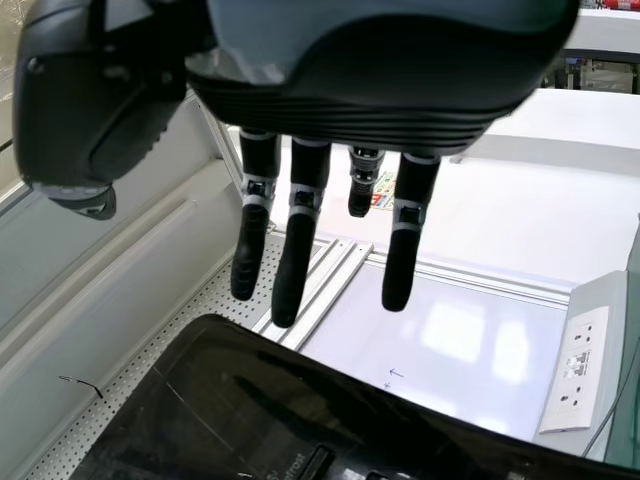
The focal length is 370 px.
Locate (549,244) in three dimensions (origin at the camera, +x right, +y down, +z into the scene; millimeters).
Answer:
(428, 57, 651)

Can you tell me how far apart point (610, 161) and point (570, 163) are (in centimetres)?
10.2

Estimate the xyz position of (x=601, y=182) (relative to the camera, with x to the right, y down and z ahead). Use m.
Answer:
(0.610, -0.077, 0.696)

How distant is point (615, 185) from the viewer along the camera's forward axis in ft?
2.212

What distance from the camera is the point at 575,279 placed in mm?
575

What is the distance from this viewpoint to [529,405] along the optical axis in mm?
460

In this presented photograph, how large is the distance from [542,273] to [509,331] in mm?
136

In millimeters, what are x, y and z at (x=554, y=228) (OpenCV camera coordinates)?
(454, 26, 673)

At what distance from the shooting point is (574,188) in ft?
2.361

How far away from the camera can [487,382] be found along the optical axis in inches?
20.44

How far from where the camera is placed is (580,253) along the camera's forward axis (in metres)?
0.605

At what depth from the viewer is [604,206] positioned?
25.62 inches

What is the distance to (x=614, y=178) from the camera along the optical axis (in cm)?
68.7

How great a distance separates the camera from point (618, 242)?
0.581m

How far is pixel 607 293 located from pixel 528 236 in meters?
0.237
